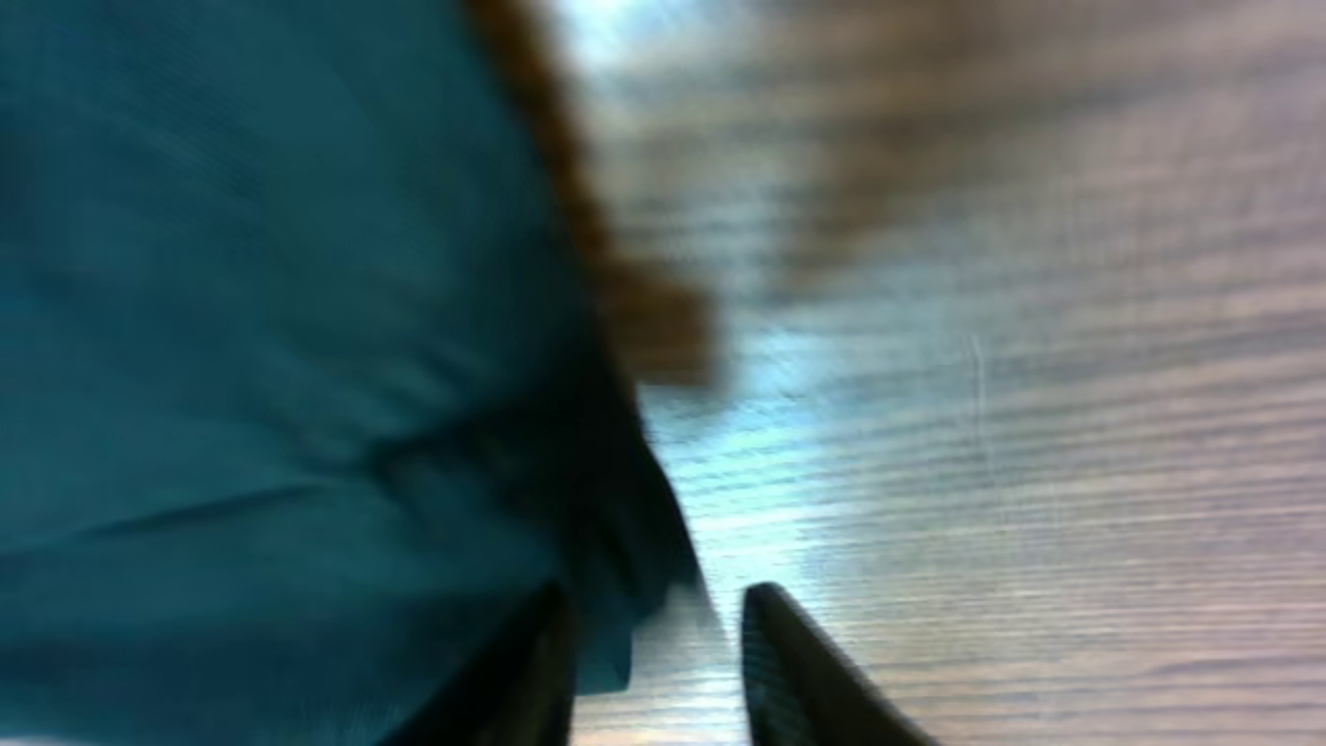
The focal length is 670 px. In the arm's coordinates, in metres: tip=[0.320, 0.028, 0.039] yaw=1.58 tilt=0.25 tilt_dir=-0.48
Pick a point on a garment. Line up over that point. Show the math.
Garment: pixel (324, 454)
Spot straight below the gripper: (686, 409)
Error right in the image ≈ -0.072 m
Error up in the image ≈ -0.010 m
Image right, in the arm's axes = (cos(yaw), sin(yaw)) = (cos(1.58), sin(1.58)) = (-0.009, 1.000)
Image up, in the arm's axes = (-sin(yaw), cos(yaw)) = (-1.000, -0.009)
Move = error right × image right + error up × image up = -0.072 × (-0.009, 1.000) + (-0.010) × (-1.000, -0.009) = (0.011, -0.072) m
New position = tip + move = (0.320, 0.028) + (0.011, -0.072) = (0.331, -0.044) m
Length of the move = √(0.011² + (-0.072)²) = 0.073 m
Lined up before the move (within 0.02 m)? 0.073 ≥ 0.02, so no
